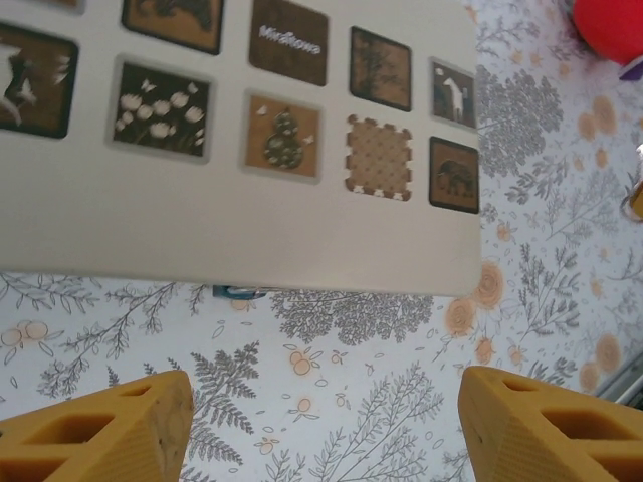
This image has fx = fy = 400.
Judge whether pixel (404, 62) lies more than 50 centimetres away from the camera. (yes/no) no
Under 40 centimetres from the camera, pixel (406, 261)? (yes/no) yes
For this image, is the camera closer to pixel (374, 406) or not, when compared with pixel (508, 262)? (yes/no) yes
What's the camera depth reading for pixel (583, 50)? 44.5 centimetres
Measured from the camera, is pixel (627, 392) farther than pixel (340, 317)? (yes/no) yes
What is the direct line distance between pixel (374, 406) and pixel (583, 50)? 45.6 centimetres
